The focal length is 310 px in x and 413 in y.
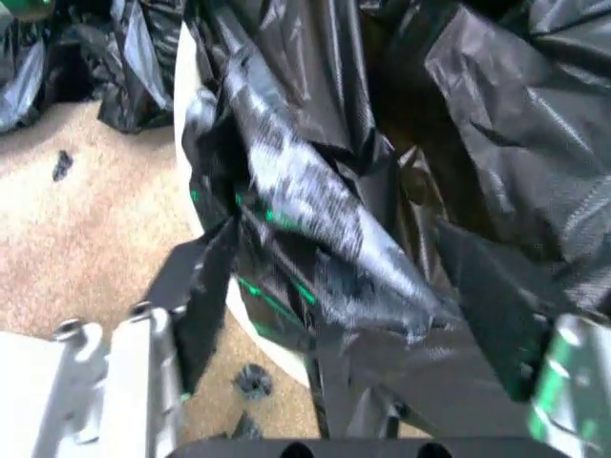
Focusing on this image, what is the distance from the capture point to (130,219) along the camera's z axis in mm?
550

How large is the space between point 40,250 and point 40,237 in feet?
0.07

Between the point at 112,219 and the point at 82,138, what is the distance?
0.17m

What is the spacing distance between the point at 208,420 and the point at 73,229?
1.182 feet

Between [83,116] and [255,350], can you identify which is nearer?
[255,350]

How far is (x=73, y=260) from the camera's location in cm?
52.7

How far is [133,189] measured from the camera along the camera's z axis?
1.874 feet

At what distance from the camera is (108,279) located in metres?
0.51

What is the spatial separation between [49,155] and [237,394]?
51.9cm

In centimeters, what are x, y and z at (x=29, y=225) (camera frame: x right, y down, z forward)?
(-48.5, -0.5, 55.2)

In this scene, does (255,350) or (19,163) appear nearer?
(255,350)

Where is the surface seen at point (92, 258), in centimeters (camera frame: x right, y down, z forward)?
(-35.6, 3.7, 52.8)

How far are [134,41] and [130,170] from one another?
189 mm

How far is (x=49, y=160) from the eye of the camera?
59.8cm

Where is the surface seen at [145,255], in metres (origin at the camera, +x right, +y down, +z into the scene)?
(-0.262, 0.033, 0.525)

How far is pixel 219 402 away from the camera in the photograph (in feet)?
1.42

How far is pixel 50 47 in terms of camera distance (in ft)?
1.89

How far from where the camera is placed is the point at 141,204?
0.56 meters

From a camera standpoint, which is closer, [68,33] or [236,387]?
[236,387]

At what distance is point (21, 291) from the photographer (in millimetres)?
512

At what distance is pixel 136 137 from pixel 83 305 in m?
0.26
